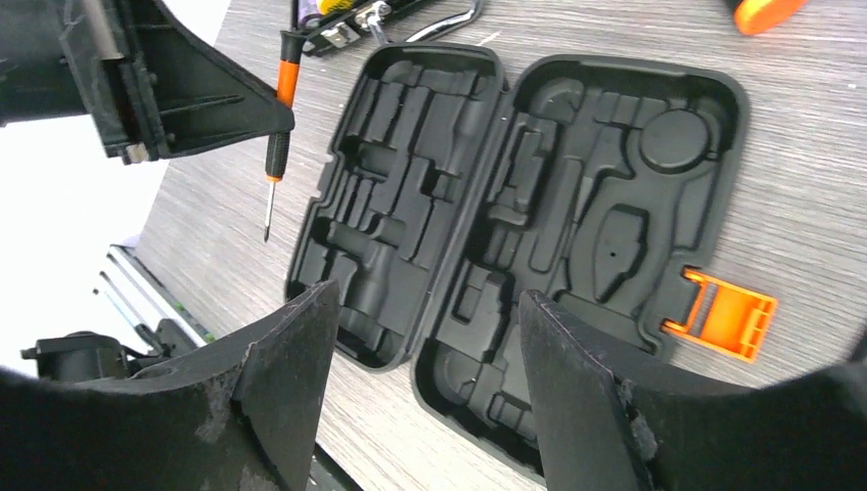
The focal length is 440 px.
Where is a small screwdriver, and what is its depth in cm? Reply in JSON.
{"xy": [290, 38], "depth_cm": 25.8}
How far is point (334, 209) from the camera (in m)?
0.386
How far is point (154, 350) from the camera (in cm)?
53.4
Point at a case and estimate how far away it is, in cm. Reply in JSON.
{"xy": [546, 186], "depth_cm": 29.7}
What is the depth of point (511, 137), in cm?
30.3
